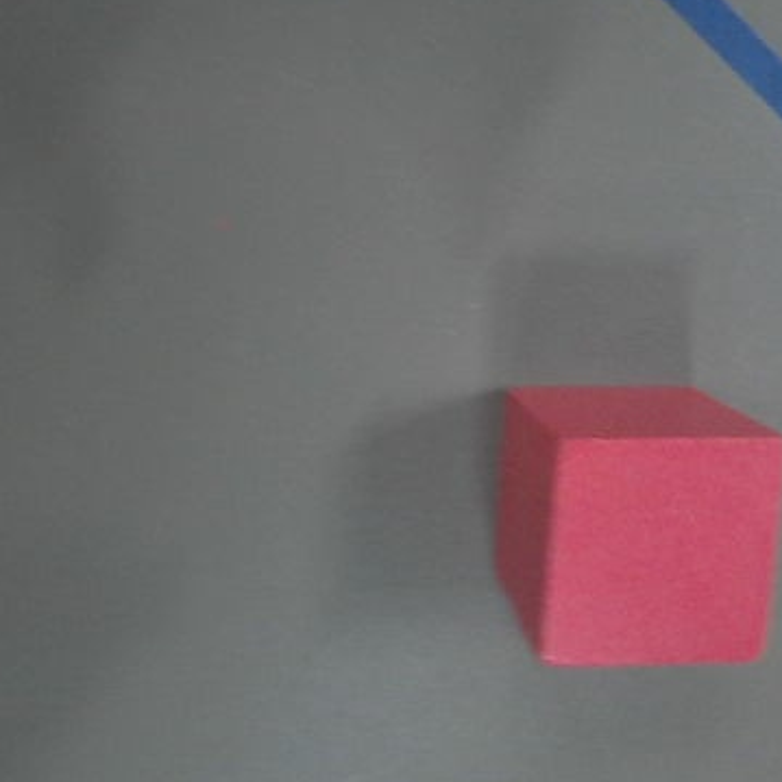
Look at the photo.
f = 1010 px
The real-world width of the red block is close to 6.1 centimeters.
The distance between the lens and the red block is 19.7 centimeters.
